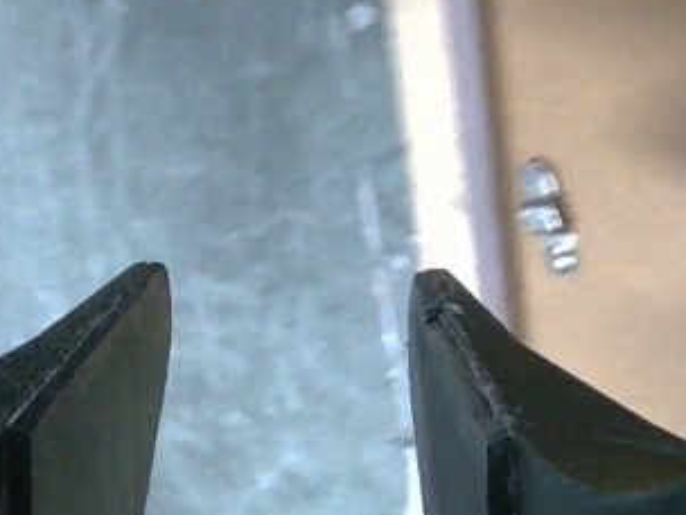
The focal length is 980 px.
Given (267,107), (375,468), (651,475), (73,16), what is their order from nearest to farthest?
(651,475)
(267,107)
(375,468)
(73,16)

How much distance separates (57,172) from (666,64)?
292 millimetres

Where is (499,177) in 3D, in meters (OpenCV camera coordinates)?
(0.030, -0.016, 0.188)

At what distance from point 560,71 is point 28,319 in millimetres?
388

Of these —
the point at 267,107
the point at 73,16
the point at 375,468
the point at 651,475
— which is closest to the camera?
the point at 651,475

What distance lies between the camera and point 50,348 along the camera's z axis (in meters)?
0.107

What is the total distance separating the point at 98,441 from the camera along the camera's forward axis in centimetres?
10.4

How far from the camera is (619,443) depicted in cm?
8.1

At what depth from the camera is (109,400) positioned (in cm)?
11.0

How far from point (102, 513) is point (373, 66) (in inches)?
5.52

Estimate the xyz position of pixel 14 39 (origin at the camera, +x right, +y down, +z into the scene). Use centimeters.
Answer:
(-13.3, -8.8, 38.7)

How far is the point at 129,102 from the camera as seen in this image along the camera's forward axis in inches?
12.85

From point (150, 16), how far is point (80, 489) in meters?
0.222

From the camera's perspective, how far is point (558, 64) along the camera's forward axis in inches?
6.89

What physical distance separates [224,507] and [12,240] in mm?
179

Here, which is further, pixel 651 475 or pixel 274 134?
pixel 274 134

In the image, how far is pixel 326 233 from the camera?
0.863 feet

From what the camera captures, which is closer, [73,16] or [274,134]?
[274,134]

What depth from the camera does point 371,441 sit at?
11.11 inches

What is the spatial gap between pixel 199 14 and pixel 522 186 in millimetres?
127

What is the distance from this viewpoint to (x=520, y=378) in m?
0.099

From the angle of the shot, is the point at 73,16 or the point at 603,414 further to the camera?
the point at 73,16

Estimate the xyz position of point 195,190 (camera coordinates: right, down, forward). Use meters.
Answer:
(-0.047, -0.022, 0.311)
